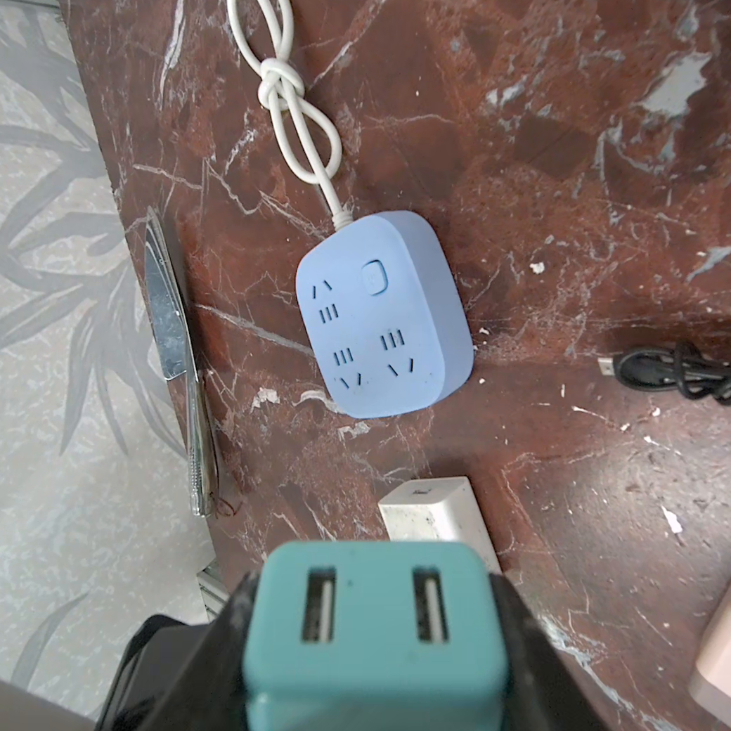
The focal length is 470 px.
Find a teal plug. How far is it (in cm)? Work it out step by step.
Position in the image: (373, 647)
Edges: (247, 642), (502, 642)
Apparent span = 502 - 247 = 255 px
Actual span ~ 4.0 cm
Depth = focal length * actual span / apparent span = 470 * 4.0 / 255 = 7.4 cm
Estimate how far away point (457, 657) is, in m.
0.072
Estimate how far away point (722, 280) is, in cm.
16.8
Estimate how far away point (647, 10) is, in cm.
16.5
